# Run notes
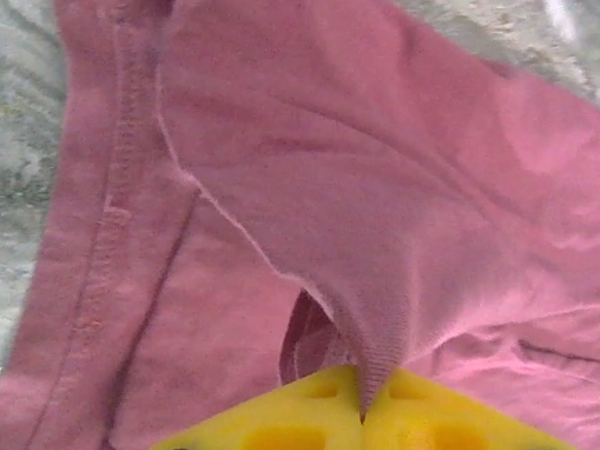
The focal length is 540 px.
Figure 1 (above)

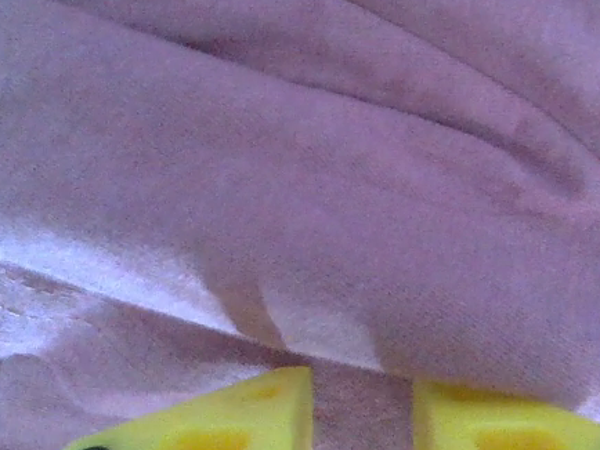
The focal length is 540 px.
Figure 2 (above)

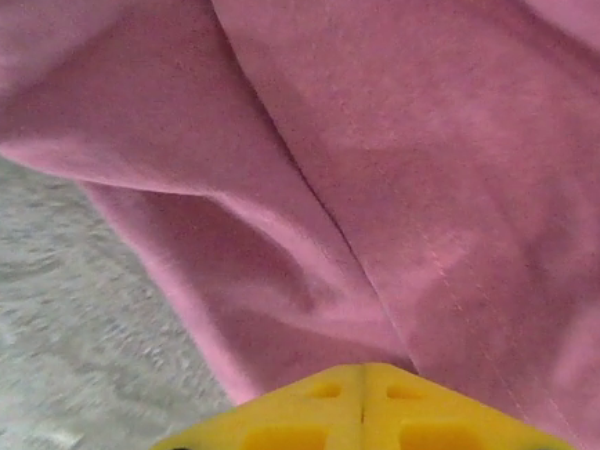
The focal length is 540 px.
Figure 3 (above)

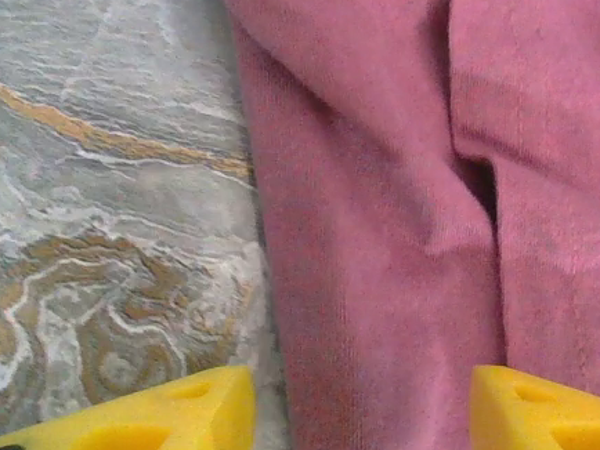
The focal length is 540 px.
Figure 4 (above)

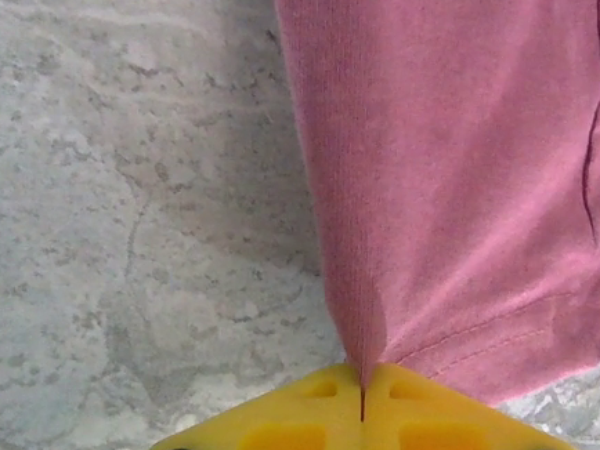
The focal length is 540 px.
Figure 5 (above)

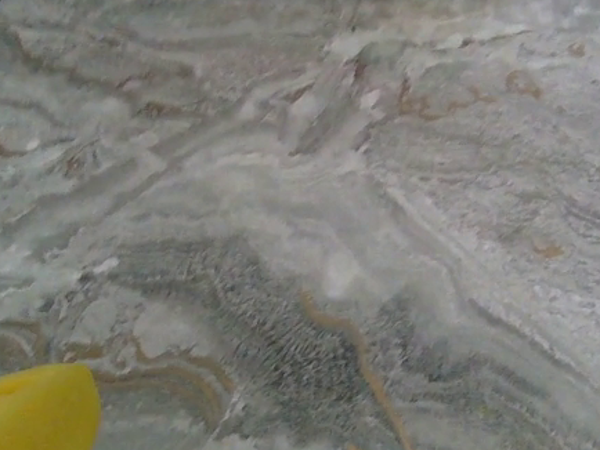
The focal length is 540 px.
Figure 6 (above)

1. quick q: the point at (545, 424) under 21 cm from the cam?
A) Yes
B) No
A
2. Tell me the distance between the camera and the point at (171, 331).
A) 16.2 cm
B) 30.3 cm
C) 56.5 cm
A
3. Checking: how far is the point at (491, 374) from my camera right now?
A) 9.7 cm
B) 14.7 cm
B
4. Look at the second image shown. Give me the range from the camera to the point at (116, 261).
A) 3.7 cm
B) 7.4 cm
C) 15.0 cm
B
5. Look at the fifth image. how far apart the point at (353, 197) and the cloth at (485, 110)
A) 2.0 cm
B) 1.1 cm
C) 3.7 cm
C
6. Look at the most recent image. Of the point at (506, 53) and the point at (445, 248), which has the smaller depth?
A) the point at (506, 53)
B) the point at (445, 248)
B
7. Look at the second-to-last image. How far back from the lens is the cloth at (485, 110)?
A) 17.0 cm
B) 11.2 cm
B
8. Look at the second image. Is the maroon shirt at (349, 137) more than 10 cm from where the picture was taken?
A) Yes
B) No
B
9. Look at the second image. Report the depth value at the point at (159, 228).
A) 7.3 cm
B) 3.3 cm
A
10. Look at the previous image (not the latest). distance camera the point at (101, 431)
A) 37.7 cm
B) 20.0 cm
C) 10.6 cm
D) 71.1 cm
C
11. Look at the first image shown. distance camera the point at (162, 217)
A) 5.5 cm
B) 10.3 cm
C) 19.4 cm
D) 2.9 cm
C
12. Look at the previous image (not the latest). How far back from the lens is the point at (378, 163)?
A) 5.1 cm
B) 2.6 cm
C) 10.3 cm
C
